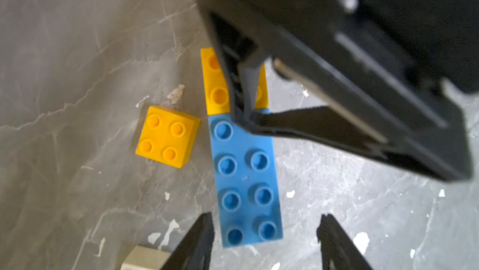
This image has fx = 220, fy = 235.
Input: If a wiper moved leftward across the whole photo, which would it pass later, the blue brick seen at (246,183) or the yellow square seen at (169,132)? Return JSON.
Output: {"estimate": "the yellow square"}
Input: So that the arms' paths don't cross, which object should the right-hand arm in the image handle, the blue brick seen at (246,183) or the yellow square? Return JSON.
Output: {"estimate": "the blue brick"}
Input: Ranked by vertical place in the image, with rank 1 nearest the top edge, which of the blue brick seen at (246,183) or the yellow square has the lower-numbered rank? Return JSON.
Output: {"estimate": "the yellow square"}
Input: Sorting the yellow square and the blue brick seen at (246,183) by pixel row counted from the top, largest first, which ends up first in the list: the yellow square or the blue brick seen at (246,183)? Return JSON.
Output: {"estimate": "the blue brick"}
